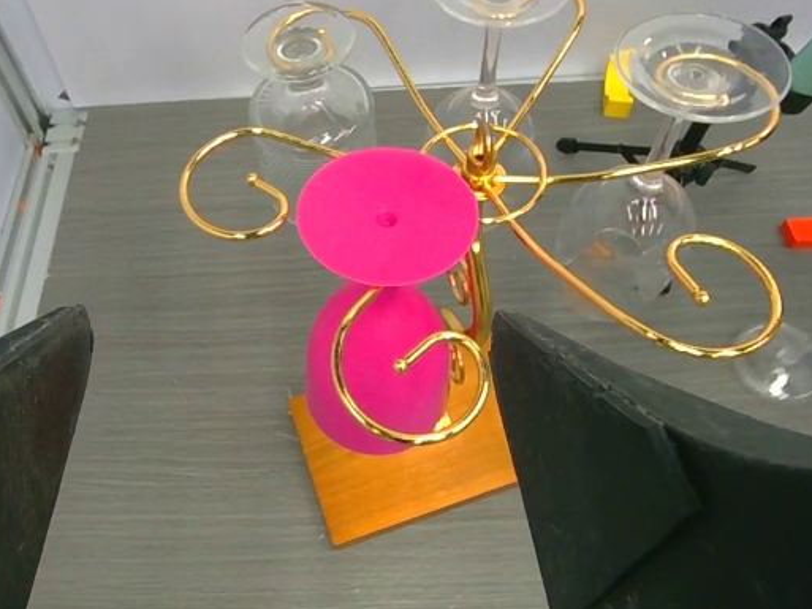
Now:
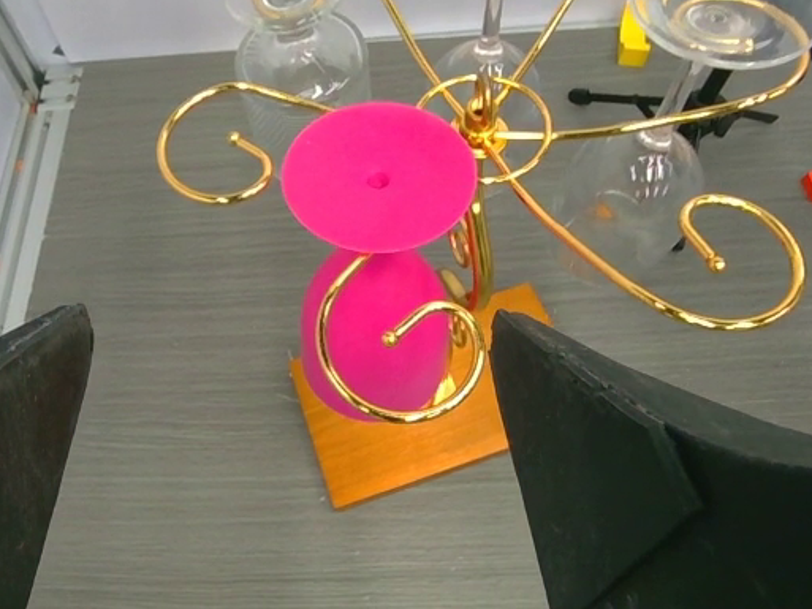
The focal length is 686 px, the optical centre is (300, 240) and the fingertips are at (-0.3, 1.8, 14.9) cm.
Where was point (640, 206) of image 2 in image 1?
[636, 243]
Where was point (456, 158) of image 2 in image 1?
[460, 199]
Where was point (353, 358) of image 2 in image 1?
[363, 385]
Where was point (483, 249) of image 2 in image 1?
[482, 287]
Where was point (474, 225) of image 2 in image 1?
[473, 264]
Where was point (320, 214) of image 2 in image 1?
[333, 249]
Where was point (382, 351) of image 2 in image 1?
[391, 379]
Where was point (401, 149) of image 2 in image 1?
[408, 190]
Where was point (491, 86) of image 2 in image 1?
[491, 133]
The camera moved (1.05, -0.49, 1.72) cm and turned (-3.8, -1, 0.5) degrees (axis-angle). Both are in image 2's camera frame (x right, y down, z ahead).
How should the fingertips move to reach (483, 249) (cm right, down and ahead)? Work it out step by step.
In image 1: (482, 287)
Lens distortion: small
Without the rotation = (482, 287) rotated by (3.8, 1, -0.5) degrees = (495, 240)
Shift in x = 495 - 483 = 12 px
Pixels from centre = 495 - 300 = 195 px
Depth = (focal length * move right - pixels from centre * move ahead) / shift = (686 * 1.05 - 195 * 1.72) / 12 = (720.3 - 335.4) / 12 = 384.9 / 12 = 32.1 cm
Right of the camera = (x - centre x) * depth / focal length = (483 - 300) * 32.1 / 686 = 8.6 cm
Down from the camera = (y - centre y) * depth / focal length = (249 - 240) * 32.1 / 686 = 0.4 cm
From the fingertips = (right, down, depth) - fingertips = (8.6, 0.4, 32.1) - (-0.3, 1.8, 14.9) = (8.9, -1.4, 17.2) cm
Between the fingers? no
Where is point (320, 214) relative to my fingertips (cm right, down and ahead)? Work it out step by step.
In image 1: (333, 249)
Lens distortion: small
Without the rotation = (333, 249) rotated by (3.8, 1, -0.5) degrees = (345, 203)
Shift in x = 345 - 320 = 25 px
Pixels from centre = 345 - 300 = 45 px
Depth = (focal length * move right - pixels from centre * move ahead) / shift = (686 * 1.05 - 45 * 1.72) / 25 = (720.3 - 77.4) / 25 = 642.9 / 25 = 25.7 cm
Right of the camera = (x - centre x) * depth / focal length = (320 - 300) * 25.7 / 686 = 0.7 cm
Down from the camera = (y - centre y) * depth / focal length = (214 - 240) * 25.7 / 686 = -1.0 cm
From the fingertips = (right, down, depth) - fingertips = (0.7, -1.0, 25.7) - (-0.3, 1.8, 14.9) = (1.0, -2.8, 10.8) cm
Between the fingers? no
